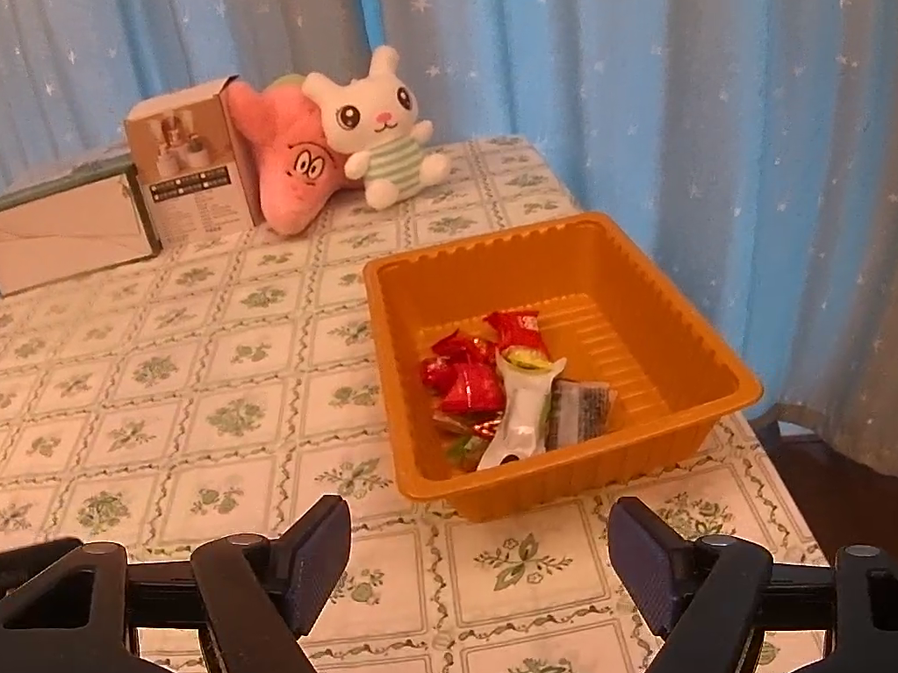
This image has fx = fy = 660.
Input: Moving the orange tray near (614, 318) the greatest distance sideways to touch a side border, which border, right or left, would it touch?
Output: Left
Input: After a vertical flip of this frame, where would the orange tray near (614, 318) appear: right or left?
Output: Right
